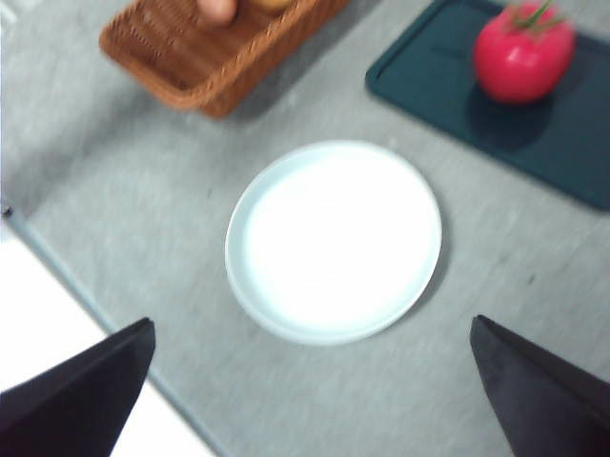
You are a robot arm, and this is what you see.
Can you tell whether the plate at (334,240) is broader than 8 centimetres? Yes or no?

yes

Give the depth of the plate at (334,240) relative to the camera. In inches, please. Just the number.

14.9

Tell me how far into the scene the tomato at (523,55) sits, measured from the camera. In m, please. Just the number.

0.343

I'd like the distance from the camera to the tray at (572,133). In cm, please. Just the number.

36.8

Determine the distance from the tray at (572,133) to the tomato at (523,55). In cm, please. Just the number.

8.2

